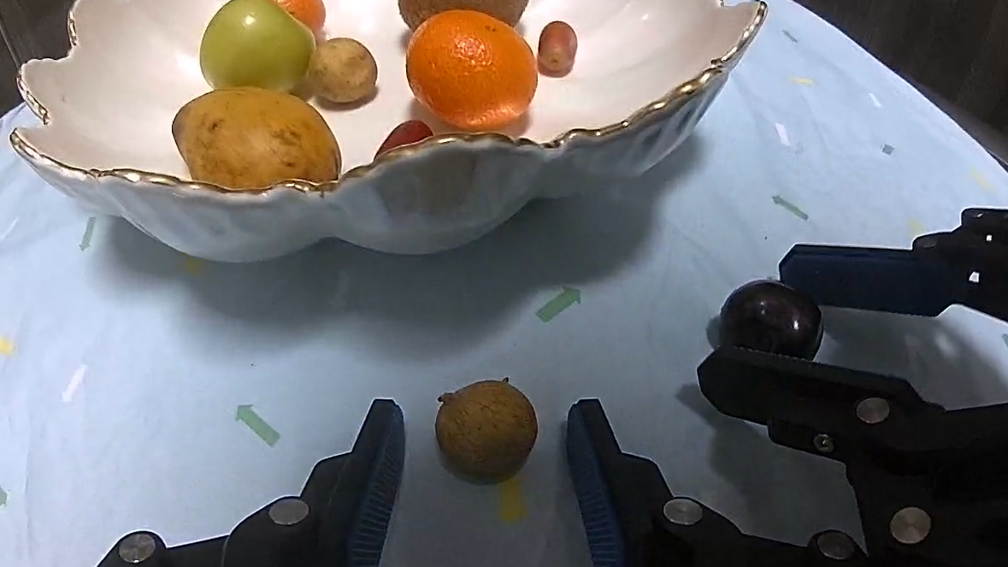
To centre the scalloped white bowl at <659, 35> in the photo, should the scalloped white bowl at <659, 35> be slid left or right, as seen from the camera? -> left
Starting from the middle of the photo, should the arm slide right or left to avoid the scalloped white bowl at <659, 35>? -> left
